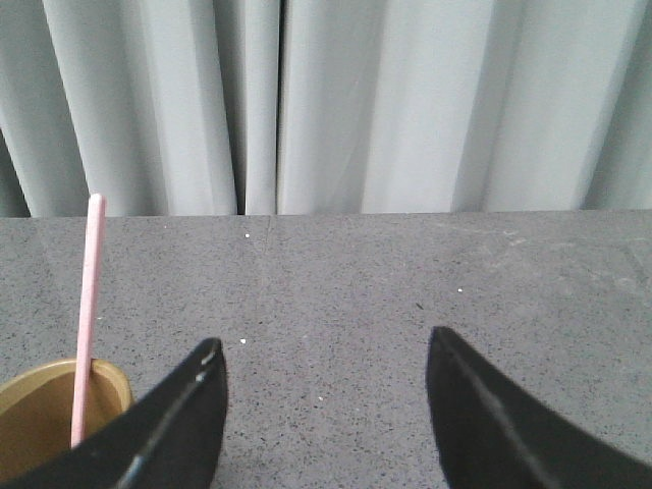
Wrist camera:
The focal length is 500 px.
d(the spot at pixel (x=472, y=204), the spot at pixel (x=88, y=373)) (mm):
561
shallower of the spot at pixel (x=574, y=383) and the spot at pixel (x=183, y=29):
spot at pixel (x=574, y=383)
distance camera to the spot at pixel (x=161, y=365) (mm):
448
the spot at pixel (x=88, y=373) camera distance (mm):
279
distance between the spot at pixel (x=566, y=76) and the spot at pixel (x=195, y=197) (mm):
486
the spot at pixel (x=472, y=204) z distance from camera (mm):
709
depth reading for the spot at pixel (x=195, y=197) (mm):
664
